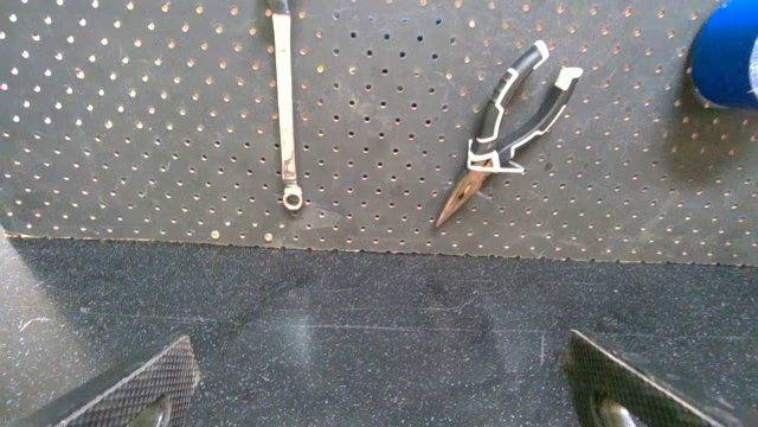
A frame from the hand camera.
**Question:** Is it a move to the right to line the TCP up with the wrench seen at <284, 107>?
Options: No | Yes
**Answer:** No

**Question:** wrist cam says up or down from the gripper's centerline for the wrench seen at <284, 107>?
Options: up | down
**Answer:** up

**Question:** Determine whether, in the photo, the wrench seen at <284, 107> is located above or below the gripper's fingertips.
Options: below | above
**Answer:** above

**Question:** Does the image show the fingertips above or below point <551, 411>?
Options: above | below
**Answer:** above

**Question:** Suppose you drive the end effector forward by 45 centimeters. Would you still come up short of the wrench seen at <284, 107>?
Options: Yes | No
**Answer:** No

